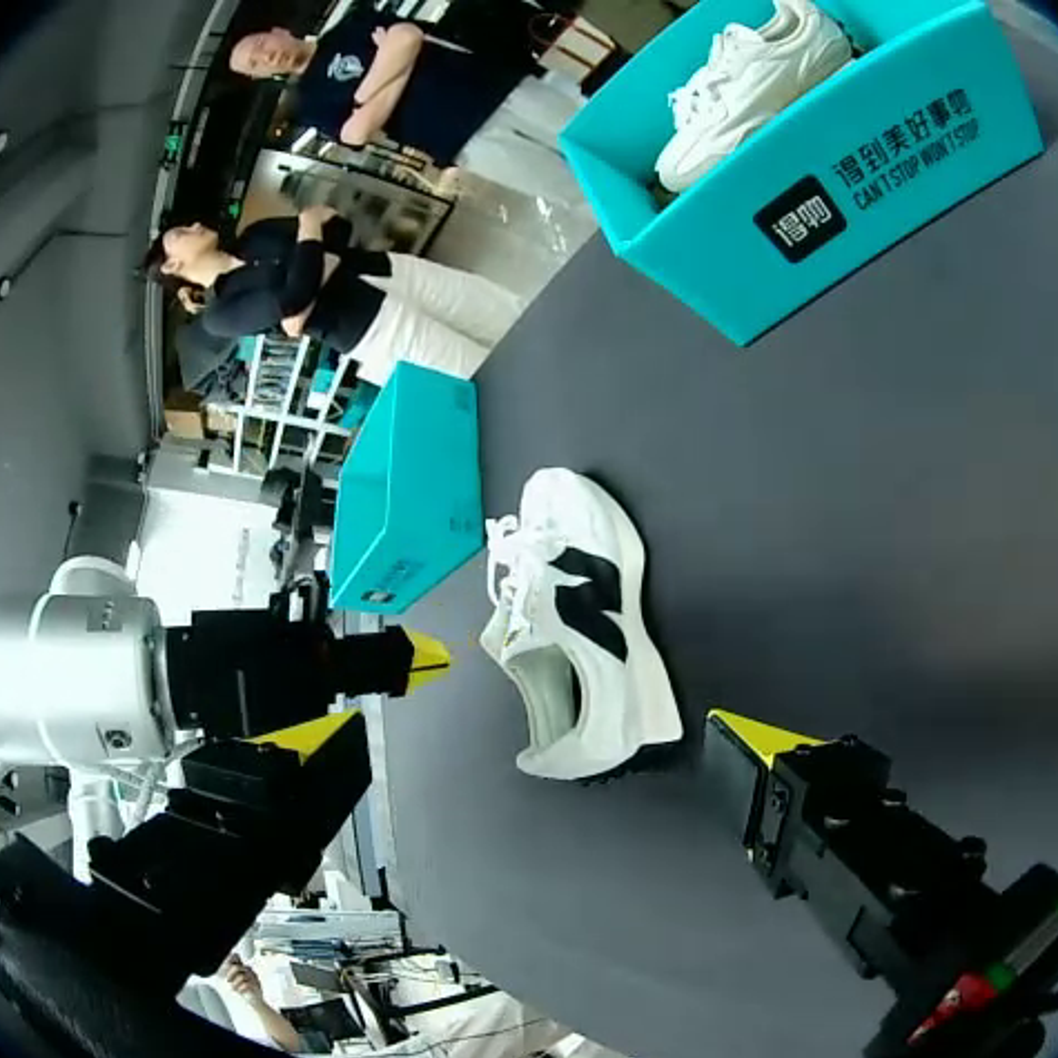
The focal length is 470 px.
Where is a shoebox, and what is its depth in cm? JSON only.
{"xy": [827, 201], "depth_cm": 19.3}
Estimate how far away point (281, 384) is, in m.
3.316
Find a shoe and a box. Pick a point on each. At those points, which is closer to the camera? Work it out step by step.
Shoe: at (564, 622), depth ≈ 33.9 cm
Box: at (410, 488), depth ≈ 59.7 cm
Compare the depths: 33.9 < 59.7
Closer: shoe
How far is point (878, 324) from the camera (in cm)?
23.1
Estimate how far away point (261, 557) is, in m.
4.022
